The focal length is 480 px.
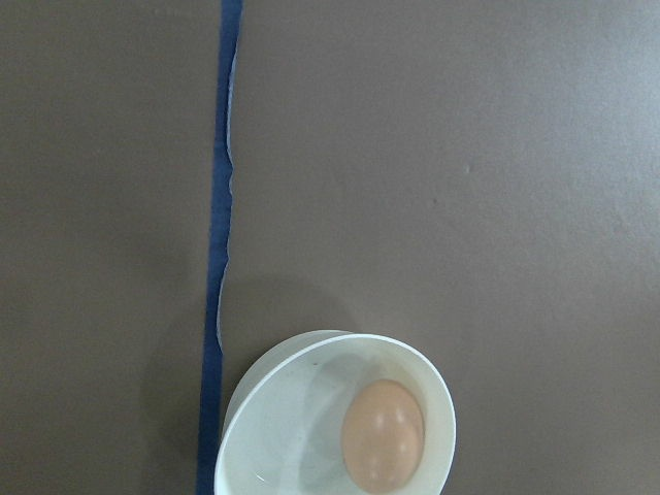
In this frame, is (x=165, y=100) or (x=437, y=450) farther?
(x=437, y=450)

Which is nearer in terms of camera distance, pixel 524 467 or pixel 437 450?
pixel 437 450

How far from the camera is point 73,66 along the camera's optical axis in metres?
0.198

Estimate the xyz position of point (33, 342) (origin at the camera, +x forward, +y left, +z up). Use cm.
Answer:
(20.7, 12.8, -4.0)

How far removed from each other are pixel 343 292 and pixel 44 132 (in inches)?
6.16

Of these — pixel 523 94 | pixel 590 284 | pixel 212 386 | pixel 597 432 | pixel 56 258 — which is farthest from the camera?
pixel 597 432

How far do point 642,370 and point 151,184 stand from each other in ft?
1.207

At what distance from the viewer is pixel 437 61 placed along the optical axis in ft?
0.853

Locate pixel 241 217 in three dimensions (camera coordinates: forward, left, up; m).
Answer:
(0.233, 0.043, 0.016)

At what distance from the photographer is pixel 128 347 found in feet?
0.727

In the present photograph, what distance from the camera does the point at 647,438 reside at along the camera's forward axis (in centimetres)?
37.3

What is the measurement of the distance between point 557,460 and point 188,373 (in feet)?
0.878

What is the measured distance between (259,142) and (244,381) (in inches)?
4.60

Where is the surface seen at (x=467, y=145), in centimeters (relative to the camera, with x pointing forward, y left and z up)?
(27.4, -7.8, 6.0)

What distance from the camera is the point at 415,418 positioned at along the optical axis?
0.252 metres

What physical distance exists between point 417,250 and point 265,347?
0.100 m

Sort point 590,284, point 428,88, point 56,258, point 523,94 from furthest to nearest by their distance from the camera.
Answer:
point 590,284 > point 523,94 > point 428,88 > point 56,258

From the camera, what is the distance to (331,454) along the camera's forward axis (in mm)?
265

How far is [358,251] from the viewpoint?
10.16 inches

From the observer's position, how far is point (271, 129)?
9.14 inches

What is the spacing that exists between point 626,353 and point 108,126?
14.45 inches

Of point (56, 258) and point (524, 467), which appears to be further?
point (524, 467)

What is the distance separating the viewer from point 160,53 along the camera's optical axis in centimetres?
20.9
